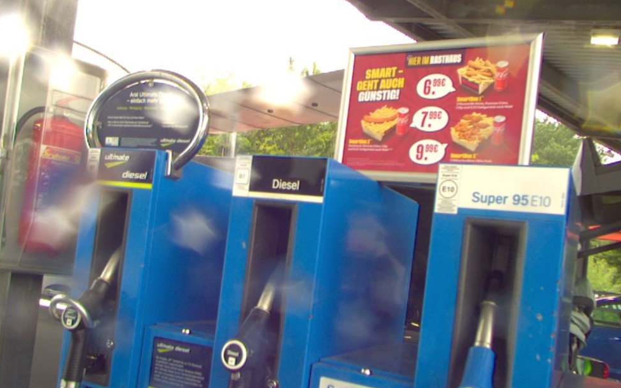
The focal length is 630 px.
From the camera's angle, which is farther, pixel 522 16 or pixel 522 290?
pixel 522 290

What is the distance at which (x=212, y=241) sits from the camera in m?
1.48

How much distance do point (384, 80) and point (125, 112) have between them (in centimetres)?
61

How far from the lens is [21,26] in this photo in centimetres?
197

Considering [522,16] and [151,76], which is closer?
[522,16]

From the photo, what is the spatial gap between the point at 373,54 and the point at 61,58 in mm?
963

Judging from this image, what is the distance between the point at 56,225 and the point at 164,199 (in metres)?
0.65

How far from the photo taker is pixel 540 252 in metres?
1.08

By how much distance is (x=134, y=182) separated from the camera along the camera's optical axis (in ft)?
4.43

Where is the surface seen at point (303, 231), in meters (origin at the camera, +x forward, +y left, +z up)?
(1.17, 0.02, -0.07)

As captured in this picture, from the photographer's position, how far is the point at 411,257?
1.60 metres

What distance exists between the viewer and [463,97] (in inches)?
52.4

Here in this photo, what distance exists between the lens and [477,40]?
54.9 inches

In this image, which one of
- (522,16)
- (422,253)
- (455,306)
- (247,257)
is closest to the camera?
(522,16)

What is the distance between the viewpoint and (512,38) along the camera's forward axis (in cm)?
139

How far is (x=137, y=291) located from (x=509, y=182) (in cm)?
203

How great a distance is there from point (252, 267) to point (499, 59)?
2.78ft

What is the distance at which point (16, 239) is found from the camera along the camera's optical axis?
5.78ft

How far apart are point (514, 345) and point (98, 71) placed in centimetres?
166

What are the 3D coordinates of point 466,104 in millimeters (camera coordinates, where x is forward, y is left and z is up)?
(1455, -340, 188)

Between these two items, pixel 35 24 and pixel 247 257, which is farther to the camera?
pixel 35 24

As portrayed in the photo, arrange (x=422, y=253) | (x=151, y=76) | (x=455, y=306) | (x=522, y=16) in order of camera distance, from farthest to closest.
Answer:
(x=455, y=306), (x=422, y=253), (x=151, y=76), (x=522, y=16)

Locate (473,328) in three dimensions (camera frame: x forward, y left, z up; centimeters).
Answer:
(223, -56, -45)
